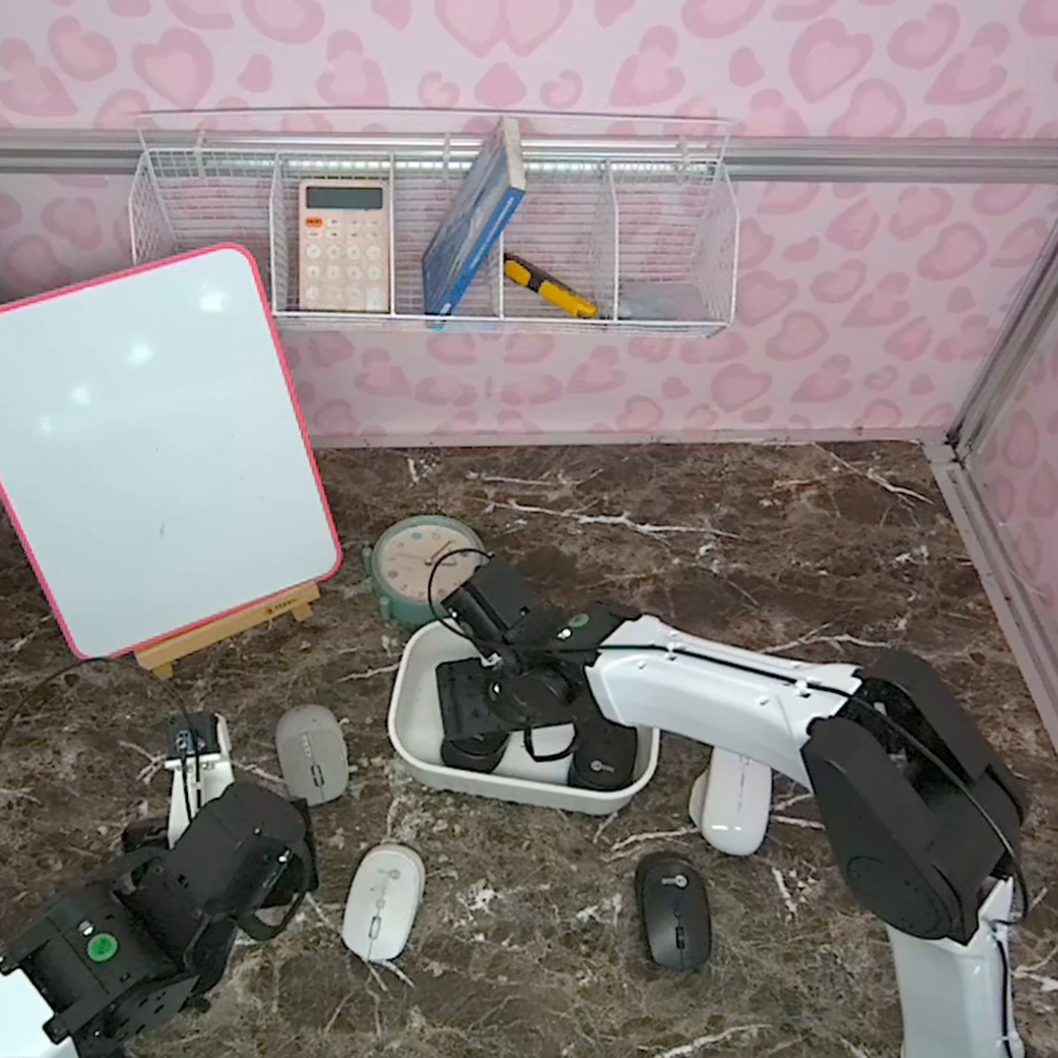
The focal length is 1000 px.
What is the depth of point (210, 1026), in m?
0.81
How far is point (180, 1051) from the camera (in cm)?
80.1
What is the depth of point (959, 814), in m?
0.53
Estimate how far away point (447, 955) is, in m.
0.85
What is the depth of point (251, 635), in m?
1.05
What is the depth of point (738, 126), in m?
0.97
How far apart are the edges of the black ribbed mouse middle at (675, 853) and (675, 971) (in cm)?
9.8
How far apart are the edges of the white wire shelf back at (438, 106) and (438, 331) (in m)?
0.22
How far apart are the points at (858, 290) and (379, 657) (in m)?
0.67
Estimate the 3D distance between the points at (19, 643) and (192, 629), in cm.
20.9
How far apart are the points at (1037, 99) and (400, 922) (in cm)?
96.3
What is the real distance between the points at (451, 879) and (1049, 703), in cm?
63.9
